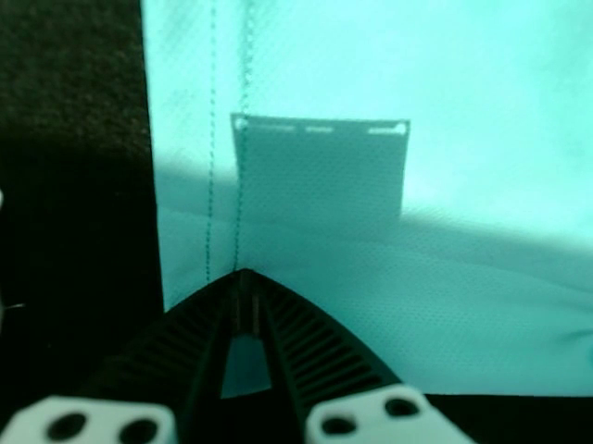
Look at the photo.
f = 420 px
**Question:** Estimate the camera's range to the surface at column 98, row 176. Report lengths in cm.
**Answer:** Seen from the camera, the surface at column 98, row 176 lies at a depth of 11.4 cm.

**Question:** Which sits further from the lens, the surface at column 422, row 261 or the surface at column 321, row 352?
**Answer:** Out of the surface at column 321, row 352 and the surface at column 422, row 261, the one further from the camera is the surface at column 422, row 261.

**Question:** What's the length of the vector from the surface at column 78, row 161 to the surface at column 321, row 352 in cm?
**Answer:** Measured in 3D, the distance from the surface at column 78, row 161 to the surface at column 321, row 352 is 7.9 cm.

